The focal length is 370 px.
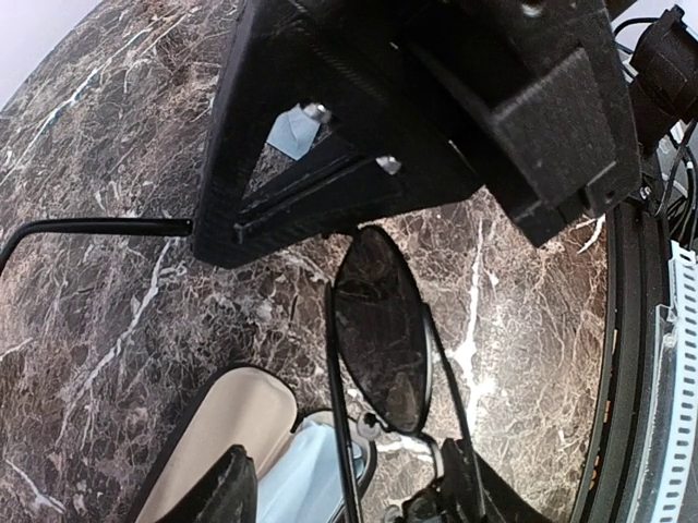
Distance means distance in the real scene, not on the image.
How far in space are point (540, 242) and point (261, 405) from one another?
0.17m

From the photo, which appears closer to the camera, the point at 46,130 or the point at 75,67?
the point at 46,130

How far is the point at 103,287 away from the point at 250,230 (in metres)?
0.21

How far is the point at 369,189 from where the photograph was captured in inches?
3.59

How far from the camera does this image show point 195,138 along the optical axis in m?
0.29

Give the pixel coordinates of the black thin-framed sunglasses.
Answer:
(382, 328)

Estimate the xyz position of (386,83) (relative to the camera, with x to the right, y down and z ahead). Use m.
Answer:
(0.008, -0.031, 0.059)

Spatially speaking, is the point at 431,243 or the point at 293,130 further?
the point at 293,130

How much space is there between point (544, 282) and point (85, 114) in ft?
1.49

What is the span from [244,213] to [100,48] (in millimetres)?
457

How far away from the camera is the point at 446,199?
0.09m

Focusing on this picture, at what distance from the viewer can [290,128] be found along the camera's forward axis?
0.29m

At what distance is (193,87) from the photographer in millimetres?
315

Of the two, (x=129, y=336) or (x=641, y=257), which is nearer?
(x=129, y=336)

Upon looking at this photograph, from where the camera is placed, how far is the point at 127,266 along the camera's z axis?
0.25 metres

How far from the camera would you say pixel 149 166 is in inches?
11.07

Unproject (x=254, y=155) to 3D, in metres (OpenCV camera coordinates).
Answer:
(-0.018, -0.022, 0.075)

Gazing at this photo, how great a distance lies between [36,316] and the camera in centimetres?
23.1
